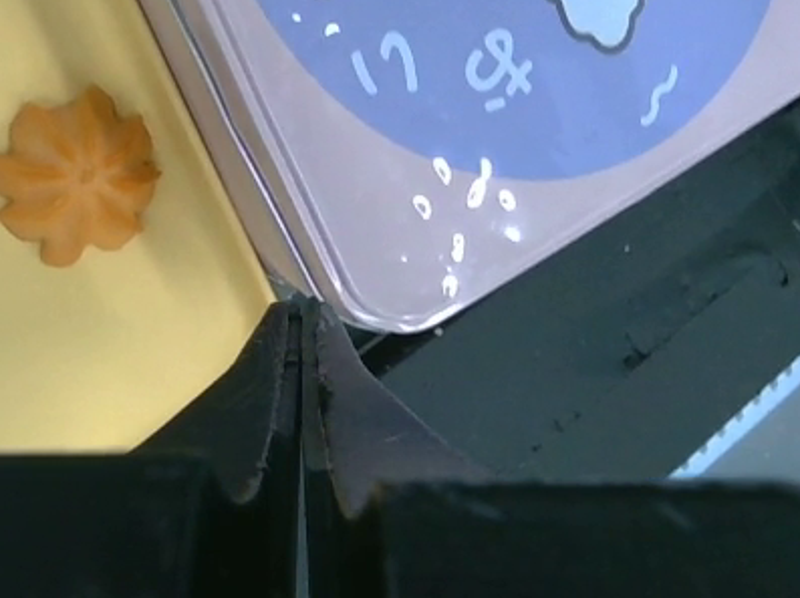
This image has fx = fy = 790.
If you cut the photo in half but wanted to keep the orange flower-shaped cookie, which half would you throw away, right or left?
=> Right.
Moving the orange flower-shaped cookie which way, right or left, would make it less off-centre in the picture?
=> Right.
